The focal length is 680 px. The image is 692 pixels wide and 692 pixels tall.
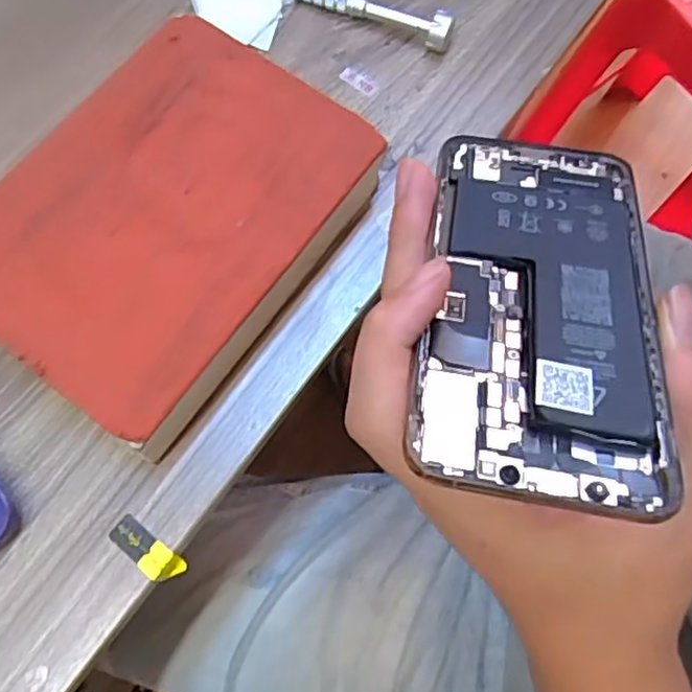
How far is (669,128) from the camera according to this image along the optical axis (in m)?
1.243

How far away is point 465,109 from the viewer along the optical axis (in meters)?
0.328

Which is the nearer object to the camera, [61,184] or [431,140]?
[61,184]

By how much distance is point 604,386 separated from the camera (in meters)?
0.192

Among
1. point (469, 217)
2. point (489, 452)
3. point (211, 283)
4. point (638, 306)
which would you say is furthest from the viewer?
point (211, 283)

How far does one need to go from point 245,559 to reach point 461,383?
0.281 meters

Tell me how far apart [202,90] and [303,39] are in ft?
0.283

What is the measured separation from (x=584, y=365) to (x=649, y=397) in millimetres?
18

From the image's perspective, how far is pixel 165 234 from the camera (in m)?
0.257

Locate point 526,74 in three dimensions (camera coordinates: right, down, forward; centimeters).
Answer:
(9.1, -13.8, 33.6)

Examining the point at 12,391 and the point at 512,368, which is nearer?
the point at 512,368

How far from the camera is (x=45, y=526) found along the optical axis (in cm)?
26.2

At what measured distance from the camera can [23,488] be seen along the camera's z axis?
265mm

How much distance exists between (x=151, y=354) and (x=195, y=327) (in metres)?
0.019

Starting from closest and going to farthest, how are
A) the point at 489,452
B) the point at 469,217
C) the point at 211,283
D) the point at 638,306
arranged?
1. the point at 489,452
2. the point at 638,306
3. the point at 469,217
4. the point at 211,283

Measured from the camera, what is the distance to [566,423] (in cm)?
18.5

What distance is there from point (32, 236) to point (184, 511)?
4.77 inches

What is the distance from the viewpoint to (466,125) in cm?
32.6

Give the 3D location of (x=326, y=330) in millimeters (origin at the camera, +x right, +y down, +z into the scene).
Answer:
(-9, -7, 294)

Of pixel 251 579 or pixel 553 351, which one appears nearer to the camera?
pixel 553 351

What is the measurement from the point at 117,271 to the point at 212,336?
45 mm

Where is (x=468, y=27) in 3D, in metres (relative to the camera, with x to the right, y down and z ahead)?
(0.063, -0.166, 0.342)

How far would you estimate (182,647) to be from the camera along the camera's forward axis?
420mm
